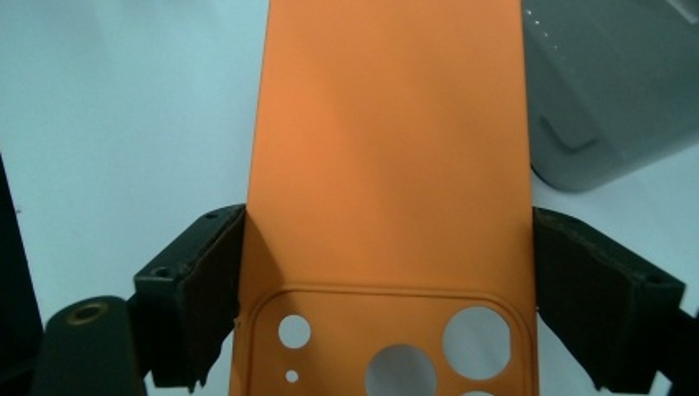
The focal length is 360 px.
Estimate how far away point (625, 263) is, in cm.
6.1
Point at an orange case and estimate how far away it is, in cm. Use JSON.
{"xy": [389, 226], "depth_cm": 8.1}
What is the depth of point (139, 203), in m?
0.173
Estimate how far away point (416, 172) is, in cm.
8.3
